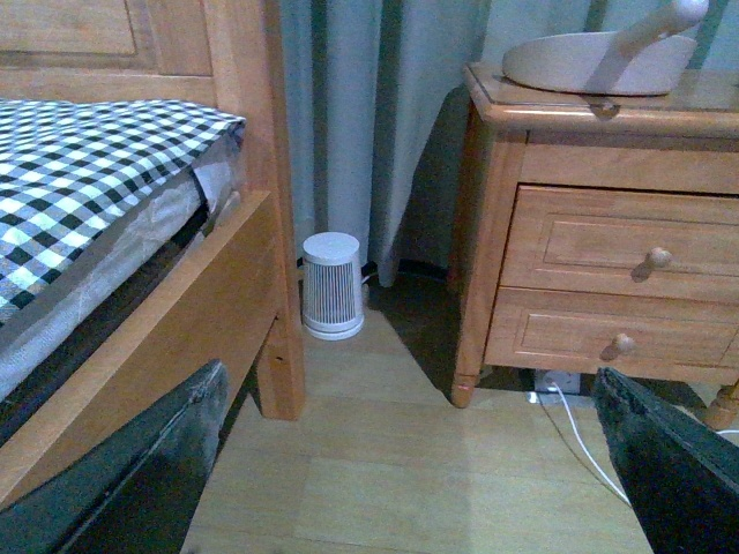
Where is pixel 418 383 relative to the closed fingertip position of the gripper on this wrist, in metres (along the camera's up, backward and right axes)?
(-0.160, -0.730, 0.080)

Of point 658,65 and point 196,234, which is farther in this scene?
point 658,65

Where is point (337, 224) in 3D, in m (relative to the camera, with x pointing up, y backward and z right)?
(0.116, -0.909, -0.062)

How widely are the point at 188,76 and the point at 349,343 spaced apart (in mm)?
581

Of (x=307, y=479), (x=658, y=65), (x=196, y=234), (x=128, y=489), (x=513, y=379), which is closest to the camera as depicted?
(x=128, y=489)

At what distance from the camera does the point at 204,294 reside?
0.369 meters

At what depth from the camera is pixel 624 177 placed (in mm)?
528

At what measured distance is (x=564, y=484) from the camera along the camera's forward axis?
26.12 inches

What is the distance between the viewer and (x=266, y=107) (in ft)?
1.551

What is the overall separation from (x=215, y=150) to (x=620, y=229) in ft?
1.563

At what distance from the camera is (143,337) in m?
0.286

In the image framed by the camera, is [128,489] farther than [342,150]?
No

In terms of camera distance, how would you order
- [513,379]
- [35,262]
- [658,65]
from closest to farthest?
[35,262]
[658,65]
[513,379]

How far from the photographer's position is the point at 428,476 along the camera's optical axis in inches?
26.56

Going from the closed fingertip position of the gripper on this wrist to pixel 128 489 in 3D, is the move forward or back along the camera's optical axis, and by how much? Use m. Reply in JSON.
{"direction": "back", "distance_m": 0.034}

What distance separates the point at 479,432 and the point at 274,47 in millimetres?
618

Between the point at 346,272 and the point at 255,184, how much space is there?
39.4cm

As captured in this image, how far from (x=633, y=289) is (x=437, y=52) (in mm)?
521

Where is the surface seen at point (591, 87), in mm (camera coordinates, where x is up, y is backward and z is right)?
(227, -529, 258)

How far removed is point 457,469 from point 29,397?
581mm

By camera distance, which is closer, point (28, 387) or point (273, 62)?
point (28, 387)

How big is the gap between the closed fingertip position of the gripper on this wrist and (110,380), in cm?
22.0

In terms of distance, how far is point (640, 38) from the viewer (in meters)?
0.495

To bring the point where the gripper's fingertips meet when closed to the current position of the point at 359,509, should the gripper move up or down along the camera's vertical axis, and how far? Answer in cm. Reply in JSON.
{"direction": "down", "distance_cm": 29.0}

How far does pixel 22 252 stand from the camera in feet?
0.773

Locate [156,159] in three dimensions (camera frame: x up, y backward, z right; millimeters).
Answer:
(92, -343, -159)

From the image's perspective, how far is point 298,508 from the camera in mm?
628
